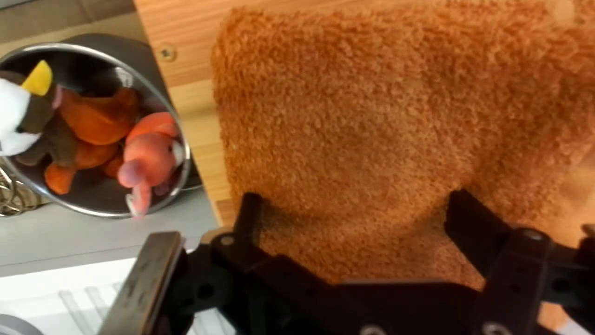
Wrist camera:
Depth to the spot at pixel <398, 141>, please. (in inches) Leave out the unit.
5.6
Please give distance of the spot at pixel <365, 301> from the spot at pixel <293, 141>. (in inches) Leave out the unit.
3.0
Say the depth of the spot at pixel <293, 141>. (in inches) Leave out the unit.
5.7
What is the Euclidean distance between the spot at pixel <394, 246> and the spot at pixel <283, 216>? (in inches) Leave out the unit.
2.2
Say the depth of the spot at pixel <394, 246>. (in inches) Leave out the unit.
6.6
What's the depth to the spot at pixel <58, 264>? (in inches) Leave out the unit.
8.2
